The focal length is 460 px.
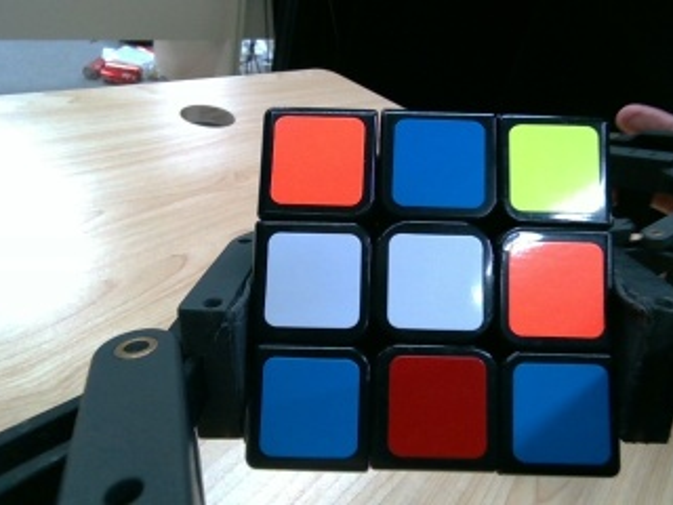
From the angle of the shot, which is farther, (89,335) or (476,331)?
(89,335)

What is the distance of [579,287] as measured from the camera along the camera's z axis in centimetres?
8.0

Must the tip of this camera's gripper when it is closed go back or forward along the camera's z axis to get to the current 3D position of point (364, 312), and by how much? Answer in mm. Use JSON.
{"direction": "back", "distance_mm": 27}

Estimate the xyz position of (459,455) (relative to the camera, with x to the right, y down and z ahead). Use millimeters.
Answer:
(22, 36, 80)

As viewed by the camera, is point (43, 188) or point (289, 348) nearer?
point (289, 348)

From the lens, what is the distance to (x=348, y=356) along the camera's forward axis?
0.274 feet

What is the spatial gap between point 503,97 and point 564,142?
3.915 feet

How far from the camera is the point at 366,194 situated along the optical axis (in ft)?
0.282

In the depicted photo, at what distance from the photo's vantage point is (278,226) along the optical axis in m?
0.087

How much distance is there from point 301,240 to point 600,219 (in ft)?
0.181

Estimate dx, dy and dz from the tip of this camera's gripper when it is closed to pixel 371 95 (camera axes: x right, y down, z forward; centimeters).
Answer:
(2.8, -20.9, 47.3)

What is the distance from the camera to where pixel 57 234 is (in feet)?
0.874

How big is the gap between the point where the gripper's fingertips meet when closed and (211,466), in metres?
0.123

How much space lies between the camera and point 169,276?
10.16 inches

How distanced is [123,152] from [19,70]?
189.7 cm

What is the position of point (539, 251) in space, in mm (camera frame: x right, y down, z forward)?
(37, 0, 81)

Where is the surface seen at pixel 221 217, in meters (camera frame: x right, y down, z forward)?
(-0.076, -0.023, 0.310)

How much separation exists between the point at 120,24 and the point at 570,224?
5.724ft

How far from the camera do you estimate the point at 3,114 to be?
35.6 centimetres

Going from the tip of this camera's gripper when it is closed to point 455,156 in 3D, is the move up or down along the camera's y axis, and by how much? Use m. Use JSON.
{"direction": "up", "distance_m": 0.025}

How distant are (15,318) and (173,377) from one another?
195 mm

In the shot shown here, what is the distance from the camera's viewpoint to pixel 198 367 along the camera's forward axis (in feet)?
0.250

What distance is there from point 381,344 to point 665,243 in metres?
0.156

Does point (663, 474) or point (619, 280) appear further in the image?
point (663, 474)

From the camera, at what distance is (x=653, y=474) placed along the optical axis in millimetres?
215

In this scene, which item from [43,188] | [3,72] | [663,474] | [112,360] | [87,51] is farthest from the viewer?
[87,51]

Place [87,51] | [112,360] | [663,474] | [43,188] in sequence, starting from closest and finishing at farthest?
[112,360] < [663,474] < [43,188] < [87,51]
